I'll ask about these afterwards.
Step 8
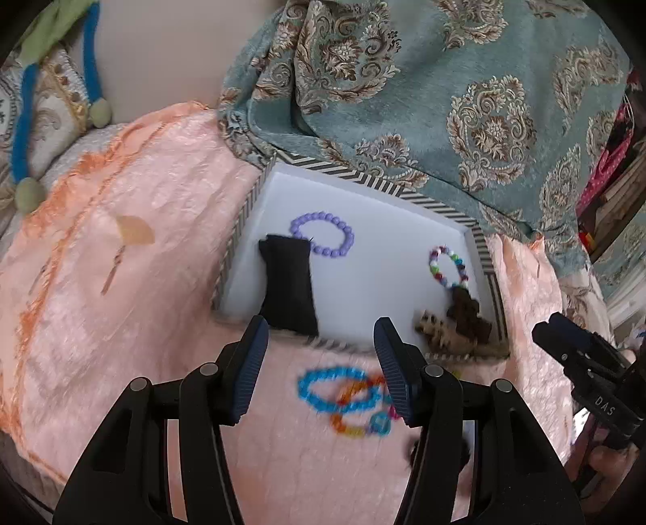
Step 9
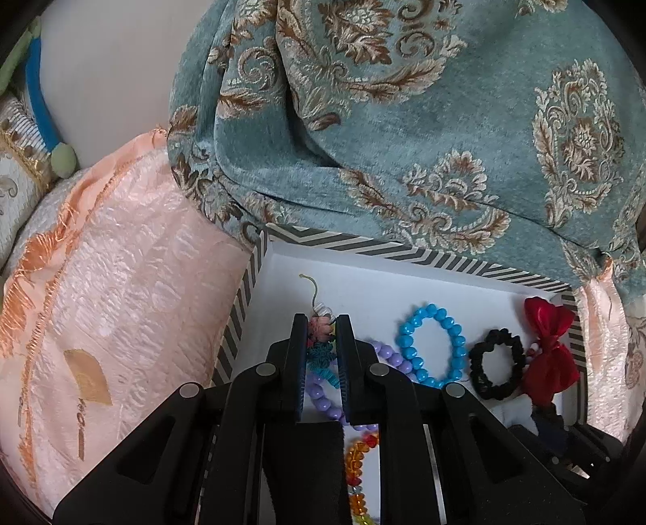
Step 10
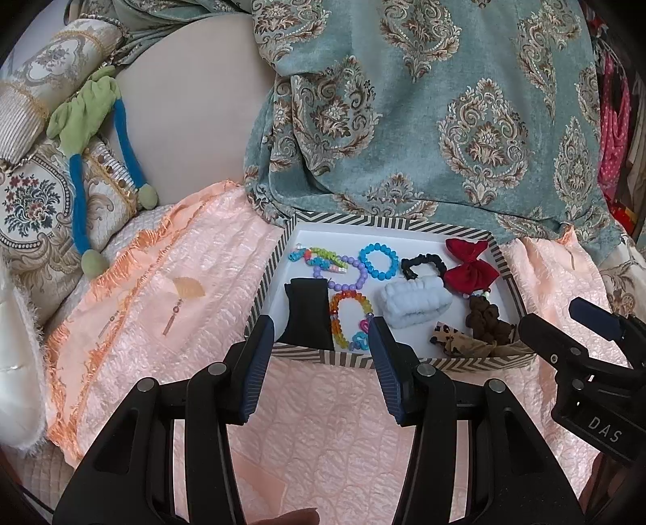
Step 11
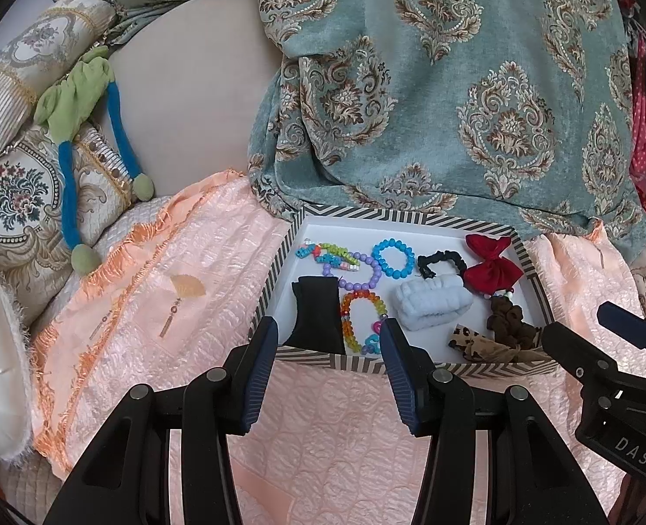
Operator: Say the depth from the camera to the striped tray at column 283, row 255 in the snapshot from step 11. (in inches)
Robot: 13.0 inches.
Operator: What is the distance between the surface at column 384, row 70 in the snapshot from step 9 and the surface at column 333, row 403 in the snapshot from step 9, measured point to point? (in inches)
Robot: 10.7 inches.
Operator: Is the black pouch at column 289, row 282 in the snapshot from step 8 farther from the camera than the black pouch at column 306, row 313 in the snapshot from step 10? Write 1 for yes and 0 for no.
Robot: 0
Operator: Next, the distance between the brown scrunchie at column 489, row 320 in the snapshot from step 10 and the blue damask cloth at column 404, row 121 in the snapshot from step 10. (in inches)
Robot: 14.0 inches.
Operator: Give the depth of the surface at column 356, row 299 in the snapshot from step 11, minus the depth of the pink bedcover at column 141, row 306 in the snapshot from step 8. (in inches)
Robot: 5.5 inches.
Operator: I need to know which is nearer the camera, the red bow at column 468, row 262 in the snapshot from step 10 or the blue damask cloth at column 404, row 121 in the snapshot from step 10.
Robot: The red bow.
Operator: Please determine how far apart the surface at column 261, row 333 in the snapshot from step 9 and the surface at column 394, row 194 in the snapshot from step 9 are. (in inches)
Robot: 6.7 inches.
